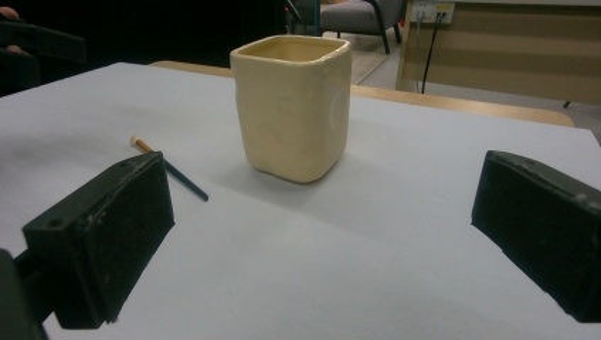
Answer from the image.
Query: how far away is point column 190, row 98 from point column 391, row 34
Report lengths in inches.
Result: 148.9 inches
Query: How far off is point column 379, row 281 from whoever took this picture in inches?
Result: 7.7 inches
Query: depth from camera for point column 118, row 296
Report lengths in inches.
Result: 2.5 inches
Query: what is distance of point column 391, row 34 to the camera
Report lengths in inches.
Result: 145.5 inches
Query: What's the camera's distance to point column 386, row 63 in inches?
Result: 115.2 inches
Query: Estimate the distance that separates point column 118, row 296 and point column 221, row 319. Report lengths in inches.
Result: 5.2 inches
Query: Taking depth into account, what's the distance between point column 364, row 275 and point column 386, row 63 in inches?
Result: 119.5 inches
